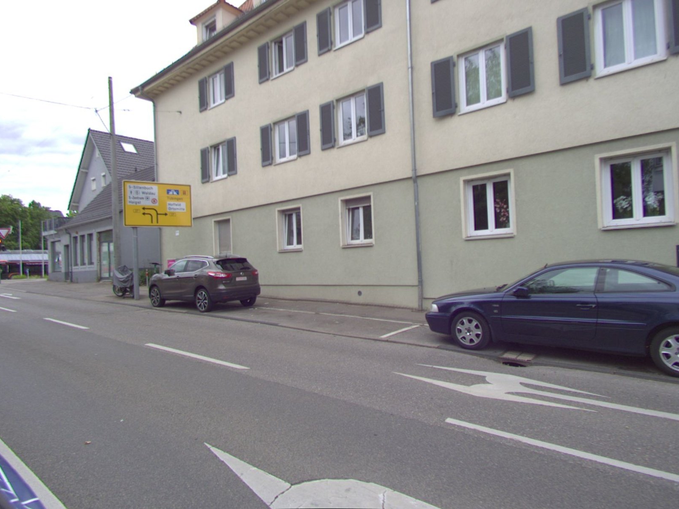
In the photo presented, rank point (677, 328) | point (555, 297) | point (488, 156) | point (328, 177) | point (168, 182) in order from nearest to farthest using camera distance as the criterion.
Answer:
point (677, 328) → point (555, 297) → point (488, 156) → point (328, 177) → point (168, 182)

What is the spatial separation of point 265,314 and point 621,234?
8030mm

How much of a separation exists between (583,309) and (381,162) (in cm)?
709

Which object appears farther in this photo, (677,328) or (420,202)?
(420,202)

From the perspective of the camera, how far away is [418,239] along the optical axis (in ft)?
36.1

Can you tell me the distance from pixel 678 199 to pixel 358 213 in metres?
8.23

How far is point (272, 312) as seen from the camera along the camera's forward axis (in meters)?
11.4

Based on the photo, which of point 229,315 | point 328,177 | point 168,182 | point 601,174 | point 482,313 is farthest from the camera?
point 168,182

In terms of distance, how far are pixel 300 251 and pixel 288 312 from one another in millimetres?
3243

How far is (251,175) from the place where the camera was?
15346 mm

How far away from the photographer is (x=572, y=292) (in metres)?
5.92

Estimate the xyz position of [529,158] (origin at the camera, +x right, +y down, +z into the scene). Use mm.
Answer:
(4156, -2033, 9334)

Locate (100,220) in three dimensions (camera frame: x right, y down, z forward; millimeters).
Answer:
(-13523, -1876, 23702)

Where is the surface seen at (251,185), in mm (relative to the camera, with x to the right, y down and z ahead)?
(-3236, -2452, 15378)

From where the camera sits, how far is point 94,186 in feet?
116

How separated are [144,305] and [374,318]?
8336 millimetres

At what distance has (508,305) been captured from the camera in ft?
21.2

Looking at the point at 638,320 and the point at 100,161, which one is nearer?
the point at 638,320

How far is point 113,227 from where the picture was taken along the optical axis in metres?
22.2

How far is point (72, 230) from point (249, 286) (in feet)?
68.5

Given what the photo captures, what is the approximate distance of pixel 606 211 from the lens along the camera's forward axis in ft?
28.2

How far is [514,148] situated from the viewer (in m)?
9.52
